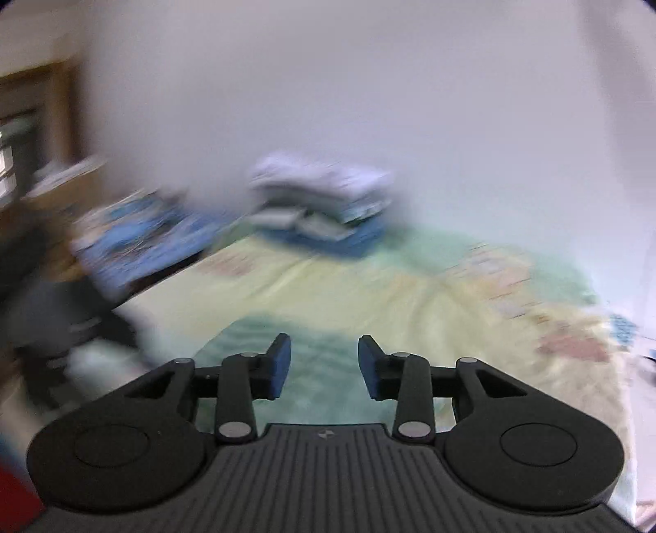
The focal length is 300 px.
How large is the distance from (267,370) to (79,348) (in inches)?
7.50

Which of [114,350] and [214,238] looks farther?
[214,238]

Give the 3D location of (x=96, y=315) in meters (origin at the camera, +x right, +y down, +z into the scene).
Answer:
(-0.194, 0.043, 0.200)

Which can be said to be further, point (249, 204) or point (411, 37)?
point (249, 204)

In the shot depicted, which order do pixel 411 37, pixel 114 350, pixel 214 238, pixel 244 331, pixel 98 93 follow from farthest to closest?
pixel 98 93 > pixel 214 238 > pixel 411 37 > pixel 244 331 > pixel 114 350

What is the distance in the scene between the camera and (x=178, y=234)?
78.0cm

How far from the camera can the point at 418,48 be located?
0.54 metres

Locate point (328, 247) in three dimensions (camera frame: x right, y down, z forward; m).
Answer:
(0.001, -0.033, 0.590)

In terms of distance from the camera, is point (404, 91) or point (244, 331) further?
point (404, 91)

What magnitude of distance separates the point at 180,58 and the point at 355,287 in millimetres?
1021

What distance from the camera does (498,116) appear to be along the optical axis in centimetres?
52.3

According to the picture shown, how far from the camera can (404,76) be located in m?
0.58

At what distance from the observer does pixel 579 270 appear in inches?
21.03

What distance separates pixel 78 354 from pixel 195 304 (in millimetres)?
290

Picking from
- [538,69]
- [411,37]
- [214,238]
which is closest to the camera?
[538,69]

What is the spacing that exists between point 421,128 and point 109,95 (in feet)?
5.11

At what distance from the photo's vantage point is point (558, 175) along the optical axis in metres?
0.50

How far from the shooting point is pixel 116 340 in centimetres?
20.6

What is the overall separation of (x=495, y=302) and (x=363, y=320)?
230mm

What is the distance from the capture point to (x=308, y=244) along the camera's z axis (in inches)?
23.95

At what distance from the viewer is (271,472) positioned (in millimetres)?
44

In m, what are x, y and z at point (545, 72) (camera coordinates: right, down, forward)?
(0.459, -0.405, 0.422)

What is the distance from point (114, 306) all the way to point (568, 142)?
2.612ft
